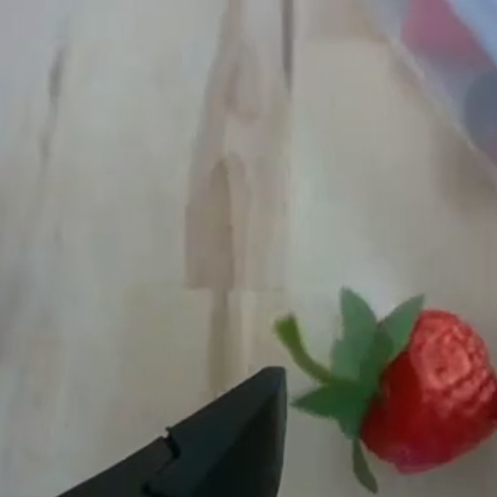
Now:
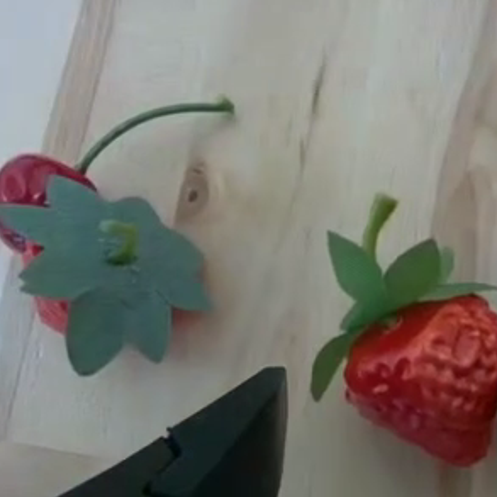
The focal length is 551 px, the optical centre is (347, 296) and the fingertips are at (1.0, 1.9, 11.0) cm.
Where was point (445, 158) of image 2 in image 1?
[197, 147]
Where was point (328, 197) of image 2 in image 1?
[77, 192]
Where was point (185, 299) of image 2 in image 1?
out of view
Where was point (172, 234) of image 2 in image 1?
out of view
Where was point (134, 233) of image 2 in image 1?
out of view
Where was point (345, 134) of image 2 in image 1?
[90, 124]
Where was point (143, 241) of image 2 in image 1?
out of view
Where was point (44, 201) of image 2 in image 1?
out of view
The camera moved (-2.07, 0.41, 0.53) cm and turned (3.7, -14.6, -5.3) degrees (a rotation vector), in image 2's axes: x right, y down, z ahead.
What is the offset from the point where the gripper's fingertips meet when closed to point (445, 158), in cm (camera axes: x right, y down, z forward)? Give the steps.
Match in image 1: (197, 147)
Lens distortion: small
Without the rotation = (197, 147) rotated by (-3.7, 14.6, 5.3) degrees = (354, 183)
Shift in x = 354 - 445 = -91 px
Pixels from centre = 354 - 347 = 7 px
Depth = (focal length * move right - pixels from centre * move ahead) / shift = (551 * (-2.07) - 7 * 0.53) / (-91) = (-1140.57 - 3.71) / (-91) = -1144.28 / (-91) = 12.6 cm
Right of the camera = (x - centre x) * depth / focal length = (445 - 347) * 12.6 / 551 = 2.2 cm
Down from the camera = (y - centre y) * depth / focal length = (158 - 296) * 12.6 / 551 = -3.2 cm
From the fingertips = (right, down, depth) - fingertips = (2.2, -3.2, 12.6) - (1.0, 1.9, 11.0) = (1.2, -5.1, 1.6) cm
If I closed now, would that point be between the fingertips? no
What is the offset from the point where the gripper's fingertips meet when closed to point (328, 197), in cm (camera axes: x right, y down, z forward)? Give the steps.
Match in image 1: (77, 192)
Lens distortion: small
Without the rotation = (77, 192) rotated by (-3.7, 14.6, 5.3) degrees = (244, 219)
Shift in x = 244 - 328 = -84 px
Pixels from centre = 244 - 347 = -103 px
Depth = (focal length * move right - pixels from centre * move ahead) / shift = (551 * (-2.07) - (-103) * 0.53) / (-84) = (-1140.57 - (-54.59)) / (-84) = -1085.98 / (-84) = 12.9 cm
Right of the camera = (x - centre x) * depth / focal length = (328 - 347) * 12.9 / 551 = -0.4 cm
Down from the camera = (y - centre y) * depth / focal length = (197 - 296) * 12.9 / 551 = -2.3 cm
From the fingertips = (right, down, depth) - fingertips = (-0.4, -2.3, 12.9) - (1.0, 1.9, 11.0) = (-1.4, -4.2, 1.9) cm
If I closed now, would that point be between the fingertips? no
